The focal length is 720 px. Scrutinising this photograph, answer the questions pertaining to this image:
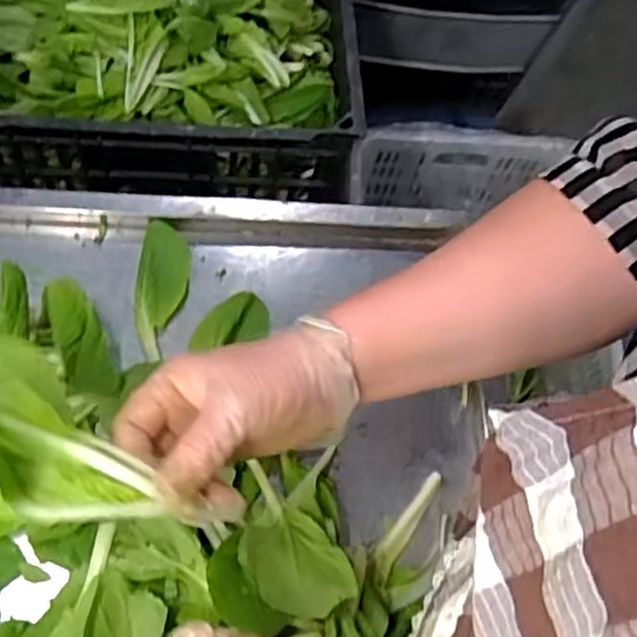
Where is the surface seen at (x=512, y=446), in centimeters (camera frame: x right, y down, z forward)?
(7.4, 5.1, 28.7)

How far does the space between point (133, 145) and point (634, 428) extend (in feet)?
2.203

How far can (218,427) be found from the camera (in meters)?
0.348

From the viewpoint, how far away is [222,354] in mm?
380

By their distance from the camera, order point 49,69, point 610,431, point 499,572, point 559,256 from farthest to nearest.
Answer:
point 49,69
point 559,256
point 499,572
point 610,431

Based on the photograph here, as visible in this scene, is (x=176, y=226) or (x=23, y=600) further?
(x=176, y=226)

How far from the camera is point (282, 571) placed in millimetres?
434

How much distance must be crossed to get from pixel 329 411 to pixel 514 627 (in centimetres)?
14.3

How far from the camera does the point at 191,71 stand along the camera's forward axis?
802 millimetres

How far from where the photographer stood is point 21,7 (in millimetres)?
822

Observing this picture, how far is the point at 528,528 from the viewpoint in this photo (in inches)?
11.13

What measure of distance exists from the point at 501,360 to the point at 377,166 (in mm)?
963

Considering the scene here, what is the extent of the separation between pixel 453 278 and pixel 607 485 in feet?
0.589

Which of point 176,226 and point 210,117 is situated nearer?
point 176,226

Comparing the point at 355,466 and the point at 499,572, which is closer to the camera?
the point at 499,572

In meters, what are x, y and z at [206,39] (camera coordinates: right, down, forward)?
(-0.125, -0.299, 0.806)

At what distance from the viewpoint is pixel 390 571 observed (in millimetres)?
500

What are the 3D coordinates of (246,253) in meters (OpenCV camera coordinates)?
(-0.062, -0.053, 0.605)

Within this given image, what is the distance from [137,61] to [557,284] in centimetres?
58.3

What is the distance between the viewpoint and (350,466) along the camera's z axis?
54.6cm

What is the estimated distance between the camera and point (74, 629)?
0.402 meters

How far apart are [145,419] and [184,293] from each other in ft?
0.728

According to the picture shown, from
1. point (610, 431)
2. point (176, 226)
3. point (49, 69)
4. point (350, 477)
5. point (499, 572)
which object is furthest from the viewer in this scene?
point (49, 69)
